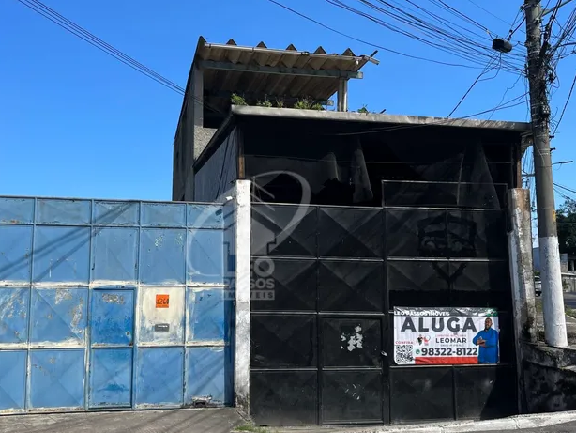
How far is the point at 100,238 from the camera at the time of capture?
9.44 meters

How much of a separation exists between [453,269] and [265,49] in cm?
892

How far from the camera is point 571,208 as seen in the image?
73.5 meters

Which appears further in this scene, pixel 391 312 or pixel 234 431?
pixel 391 312

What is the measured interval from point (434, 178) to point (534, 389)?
445 centimetres

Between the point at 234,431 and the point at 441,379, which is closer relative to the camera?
the point at 234,431

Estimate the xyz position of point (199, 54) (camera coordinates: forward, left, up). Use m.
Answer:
(16.62, 2.70, 4.89)

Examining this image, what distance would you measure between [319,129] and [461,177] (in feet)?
10.5

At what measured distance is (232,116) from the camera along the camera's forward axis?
10607 millimetres

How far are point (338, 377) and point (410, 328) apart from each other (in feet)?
5.57

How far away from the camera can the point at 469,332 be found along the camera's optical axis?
10852mm

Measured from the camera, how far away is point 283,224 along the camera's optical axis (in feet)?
33.6

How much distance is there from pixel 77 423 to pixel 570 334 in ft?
30.9

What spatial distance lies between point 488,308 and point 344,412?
11.6 ft

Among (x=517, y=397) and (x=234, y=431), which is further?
(x=517, y=397)

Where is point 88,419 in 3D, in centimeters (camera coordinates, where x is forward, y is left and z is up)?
(845, 318, -324)

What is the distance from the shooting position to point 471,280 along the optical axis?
36.3ft

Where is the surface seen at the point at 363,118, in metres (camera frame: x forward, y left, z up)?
(10.84, -1.45, 1.89)

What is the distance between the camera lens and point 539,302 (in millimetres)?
17028

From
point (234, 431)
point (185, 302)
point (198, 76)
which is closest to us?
point (234, 431)

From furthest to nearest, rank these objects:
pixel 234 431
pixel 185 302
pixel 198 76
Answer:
1. pixel 198 76
2. pixel 185 302
3. pixel 234 431

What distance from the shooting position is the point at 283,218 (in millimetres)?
10261

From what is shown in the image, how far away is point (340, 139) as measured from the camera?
11.2 meters
